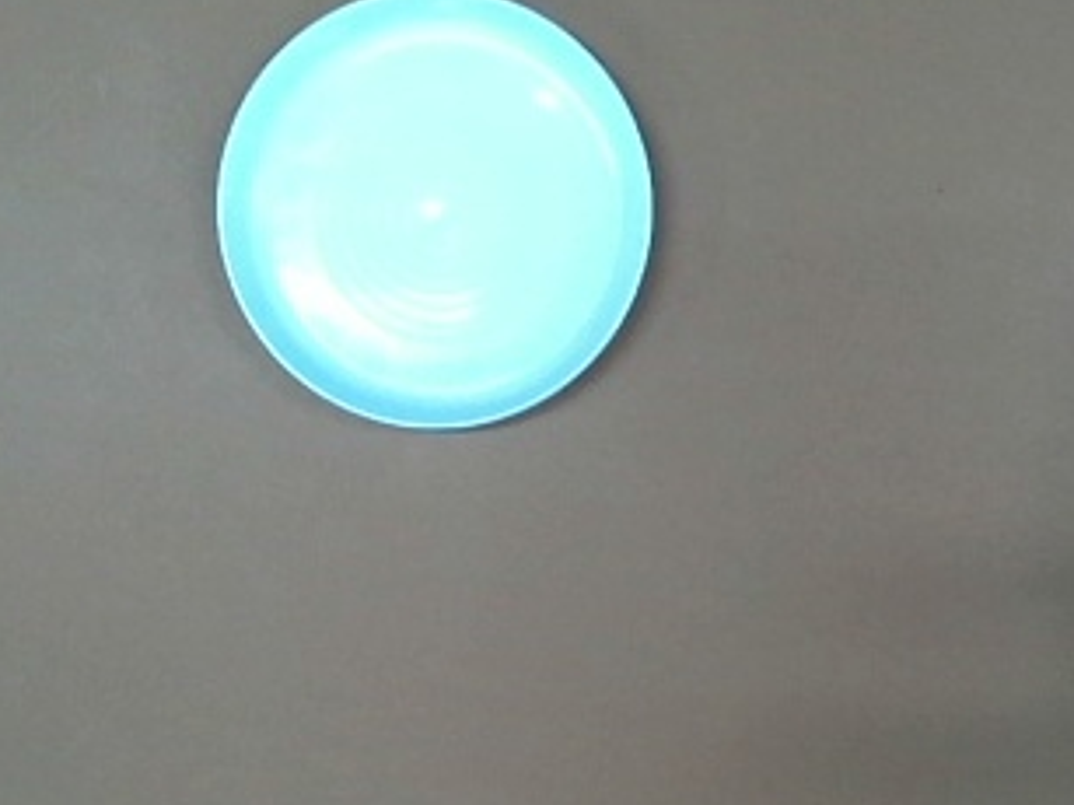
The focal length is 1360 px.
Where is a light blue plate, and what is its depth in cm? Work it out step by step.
Position in the image: (432, 180)
Edge pixels: (279, 52), (589, 361)
Span in the image = sqrt((589 - 279)^2 + (361 - 52)^2) = 438 px
True span: about 18.6 cm
Depth = focal length * true span / span in the image = 1360 * 18.6 / 438 = 57.8 cm
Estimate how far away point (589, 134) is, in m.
0.583
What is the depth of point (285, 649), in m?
0.610
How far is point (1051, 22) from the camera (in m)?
0.587
